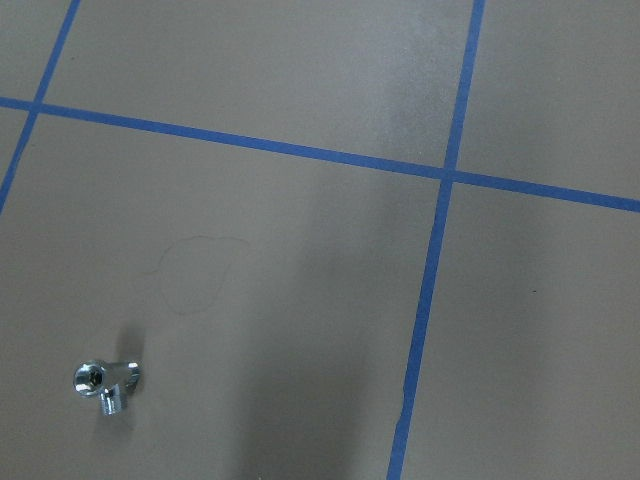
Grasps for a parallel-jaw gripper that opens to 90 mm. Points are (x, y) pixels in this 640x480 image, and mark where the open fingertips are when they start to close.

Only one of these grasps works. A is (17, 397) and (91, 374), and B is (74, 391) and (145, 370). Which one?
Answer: B

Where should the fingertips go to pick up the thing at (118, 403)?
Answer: [[71, 394], [148, 372]]

